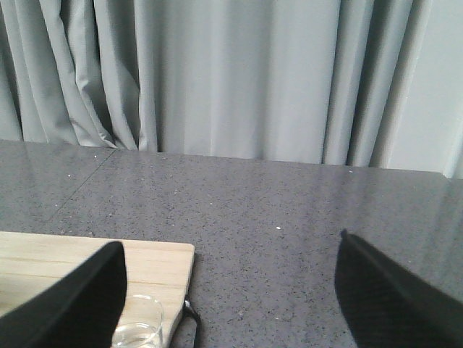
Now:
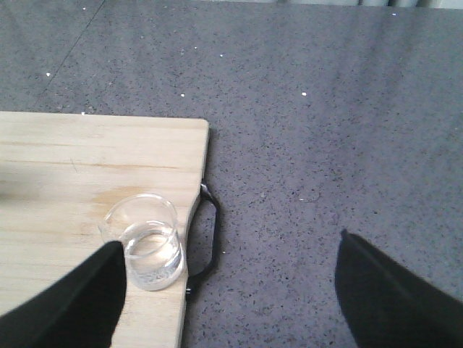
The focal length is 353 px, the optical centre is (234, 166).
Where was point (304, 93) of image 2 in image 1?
[278, 227]
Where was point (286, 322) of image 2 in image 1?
out of view
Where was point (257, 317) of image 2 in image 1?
out of view
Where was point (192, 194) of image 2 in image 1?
[176, 308]
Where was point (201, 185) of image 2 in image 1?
[184, 301]
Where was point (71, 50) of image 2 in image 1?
[80, 187]
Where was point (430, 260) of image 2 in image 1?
out of view
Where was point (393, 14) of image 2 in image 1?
[350, 171]
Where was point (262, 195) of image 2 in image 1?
[241, 313]
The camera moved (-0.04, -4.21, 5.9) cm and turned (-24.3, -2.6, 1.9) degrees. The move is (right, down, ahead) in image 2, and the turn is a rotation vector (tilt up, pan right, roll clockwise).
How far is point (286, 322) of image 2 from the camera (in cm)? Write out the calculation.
In image 1: out of view, so can't triangulate
Depth by eye ≈ 26.9 cm
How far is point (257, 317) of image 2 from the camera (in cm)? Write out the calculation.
In image 1: out of view, so can't triangulate
Depth by eye ≈ 27.1 cm
